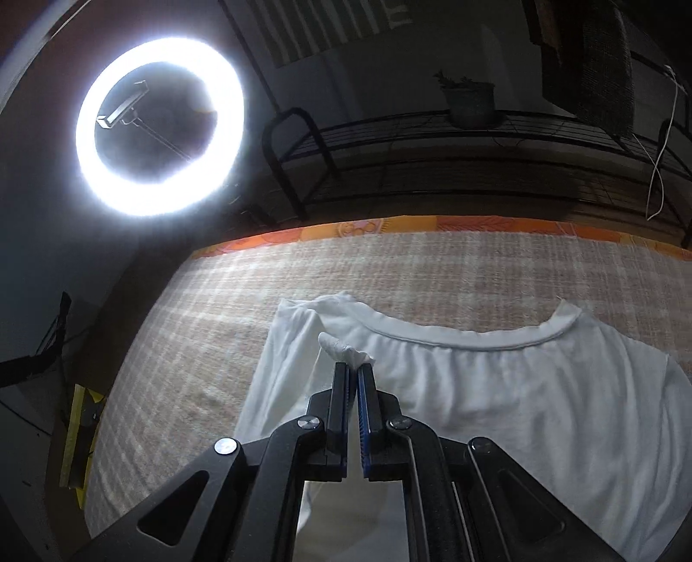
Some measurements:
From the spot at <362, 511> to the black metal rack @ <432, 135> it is 746 mm.
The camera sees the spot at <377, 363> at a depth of 171 mm.
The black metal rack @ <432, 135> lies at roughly 572 mm from the camera.
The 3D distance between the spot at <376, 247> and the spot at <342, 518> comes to 216 mm.
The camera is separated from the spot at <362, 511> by 116 mm.
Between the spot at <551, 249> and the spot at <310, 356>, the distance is 210 mm.
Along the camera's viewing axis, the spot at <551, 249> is 168 mm out.
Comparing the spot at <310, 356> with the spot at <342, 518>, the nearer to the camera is the spot at <342, 518>.
